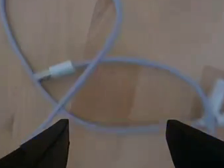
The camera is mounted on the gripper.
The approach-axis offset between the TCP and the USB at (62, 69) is 5.8 cm.
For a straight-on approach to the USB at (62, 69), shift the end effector 3.6 cm left and 1.6 cm up.
